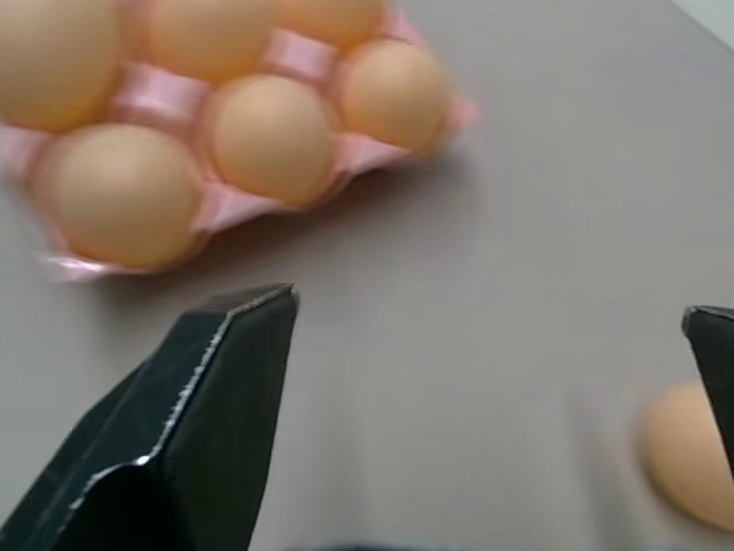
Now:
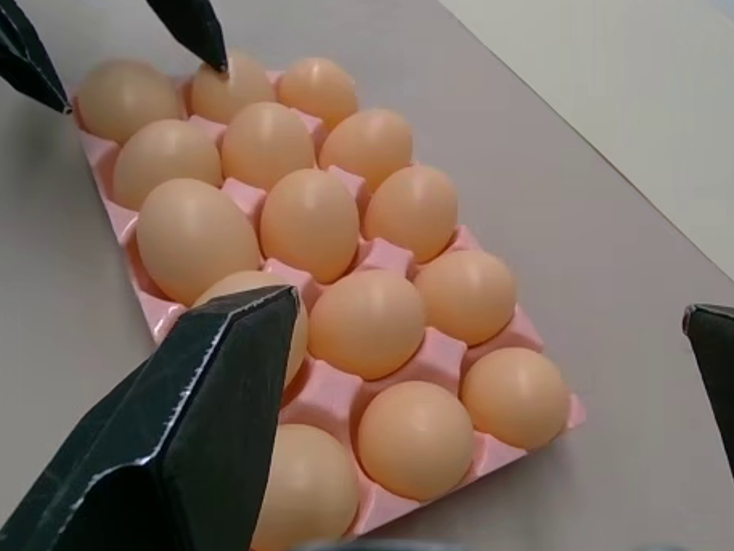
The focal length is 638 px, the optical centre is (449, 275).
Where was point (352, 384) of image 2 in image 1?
[197, 89]
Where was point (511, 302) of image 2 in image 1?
[389, 4]
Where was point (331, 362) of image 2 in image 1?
[173, 71]
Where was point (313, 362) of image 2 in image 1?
[150, 70]
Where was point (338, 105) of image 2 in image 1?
out of view
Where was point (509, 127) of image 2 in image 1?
out of view
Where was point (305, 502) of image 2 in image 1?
[132, 192]
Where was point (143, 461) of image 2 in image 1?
on the gripper
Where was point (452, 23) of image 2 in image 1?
out of view
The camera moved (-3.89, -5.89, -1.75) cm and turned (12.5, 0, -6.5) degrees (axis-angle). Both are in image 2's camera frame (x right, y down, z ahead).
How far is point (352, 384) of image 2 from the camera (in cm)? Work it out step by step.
Same point in image 1: (197, 89)
Lens distortion: small
With the camera's turn undone = (197, 89) rotated by (-12.5, 0, 6.5) degrees = (222, 207)
Parallax in y = 207 - 384 = -177 px
Pixels from centre = 207 - 275 = -68 px
Depth = (focal length · move down - pixels from centre · move ahead) / parallax = (638 · (-5.89) - (-68) · (-1.75)) / (-177) = (-3757.82 - 119) / (-177) = -3876.82 / (-177) = 21.9 cm
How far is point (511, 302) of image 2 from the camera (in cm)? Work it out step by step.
Same point in image 1: (389, 4)
Lens distortion: small
With the camera's turn undone = (389, 4) rotated by (-12.5, 0, 6.5) degrees = (414, 152)
Parallax in y = 152 - 302 = -150 px
Pixels from centre = 152 - 275 = -123 px
Depth = (focal length · move down - pixels from centre · move ahead) / parallax = (638 · (-5.89) - (-123) · (-1.75)) / (-150) = (-3757.82 - 215.25) / (-150) = -3973.07 / (-150) = 26.5 cm
